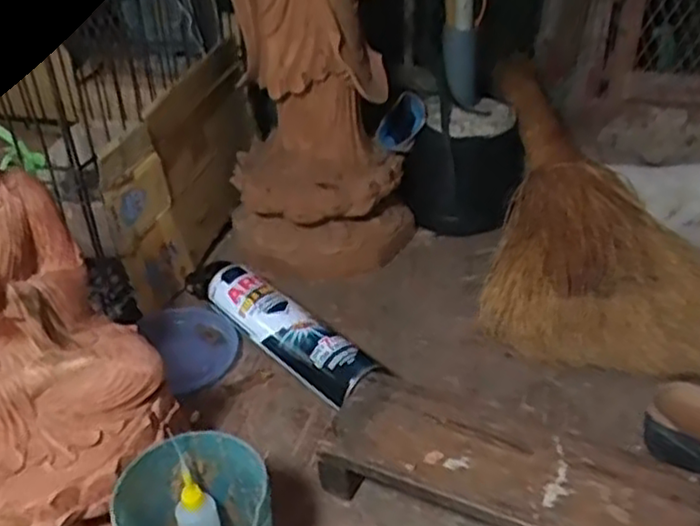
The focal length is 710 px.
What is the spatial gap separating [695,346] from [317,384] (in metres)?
0.382

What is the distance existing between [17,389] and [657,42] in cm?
78.0

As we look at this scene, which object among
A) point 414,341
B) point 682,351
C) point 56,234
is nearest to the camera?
point 56,234

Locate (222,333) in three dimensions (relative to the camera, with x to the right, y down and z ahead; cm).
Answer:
(-14.5, 8.0, 81.0)

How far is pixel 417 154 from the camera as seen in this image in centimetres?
89.3

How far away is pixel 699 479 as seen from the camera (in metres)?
0.560

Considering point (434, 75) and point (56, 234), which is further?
point (434, 75)

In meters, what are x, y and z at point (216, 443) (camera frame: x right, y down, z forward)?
(-0.102, 0.138, 0.543)

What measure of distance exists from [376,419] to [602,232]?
1.124ft

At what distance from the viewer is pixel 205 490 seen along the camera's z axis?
22.63 inches

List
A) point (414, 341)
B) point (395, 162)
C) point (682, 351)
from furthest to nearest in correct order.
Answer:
point (395, 162), point (414, 341), point (682, 351)

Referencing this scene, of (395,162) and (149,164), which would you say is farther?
(395,162)

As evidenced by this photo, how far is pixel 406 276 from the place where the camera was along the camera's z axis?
889mm

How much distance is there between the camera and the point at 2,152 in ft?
2.290

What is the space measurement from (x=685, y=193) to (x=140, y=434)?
0.673 metres

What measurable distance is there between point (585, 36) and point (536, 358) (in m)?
0.429

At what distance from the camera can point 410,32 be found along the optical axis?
3.235ft

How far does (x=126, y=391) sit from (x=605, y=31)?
72.0cm

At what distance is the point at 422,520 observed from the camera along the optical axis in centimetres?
60.8

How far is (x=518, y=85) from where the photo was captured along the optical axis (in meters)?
0.914

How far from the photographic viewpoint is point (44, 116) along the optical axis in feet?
3.707

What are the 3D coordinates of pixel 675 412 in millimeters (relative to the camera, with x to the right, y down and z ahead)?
(293, 134, 640)
